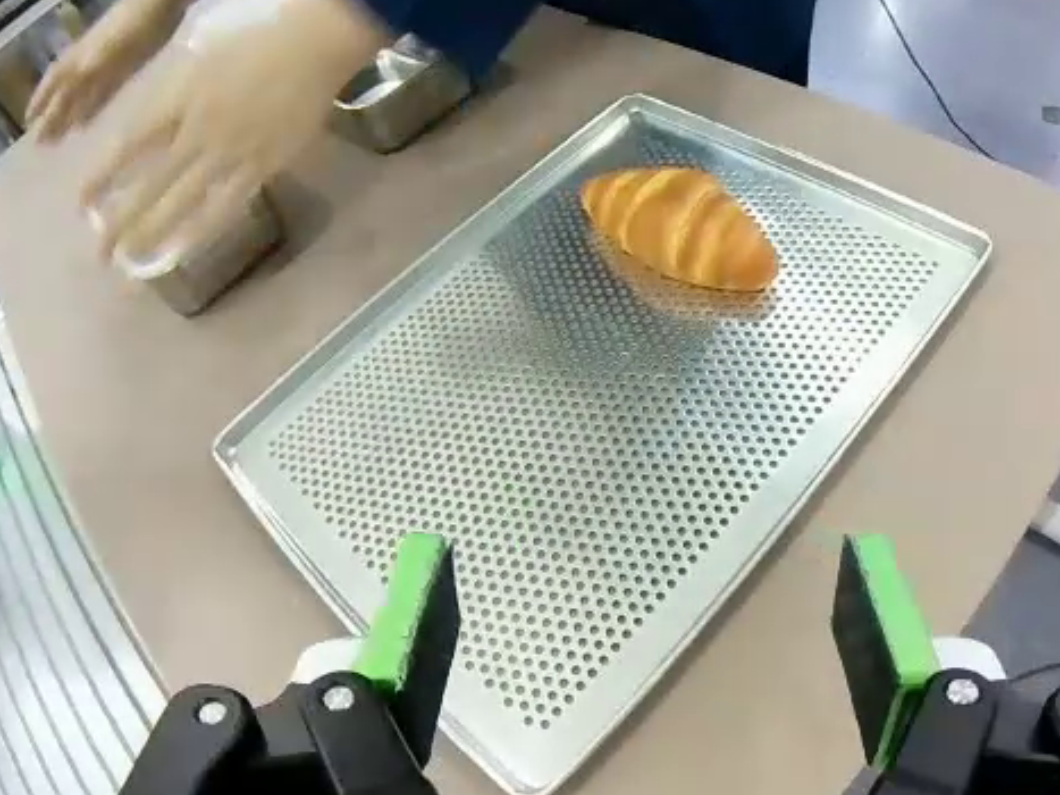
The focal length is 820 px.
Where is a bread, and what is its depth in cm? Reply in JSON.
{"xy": [675, 219], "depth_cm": 47.7}
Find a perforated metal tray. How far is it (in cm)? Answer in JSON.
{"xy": [609, 428], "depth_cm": 44.6}
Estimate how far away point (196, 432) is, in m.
0.493
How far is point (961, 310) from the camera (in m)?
0.455
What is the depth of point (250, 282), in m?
0.579
